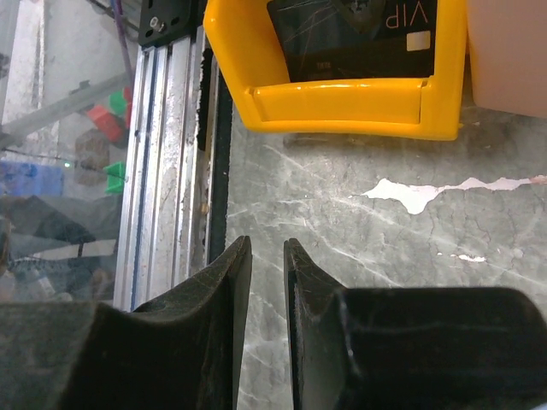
[request] How far away from the viewer does the point at column 286, row 58 sit in inches? Just the number.
[reply] 7.7
[request] what's the gap in depth from the point at column 253, row 240 to the point at column 38, row 120
[inches] Just the number.
[reply] 9.1
[request] Which has the larger depth value, the point at column 314, row 288 or the point at column 355, row 184?
[reply] point at column 355, row 184
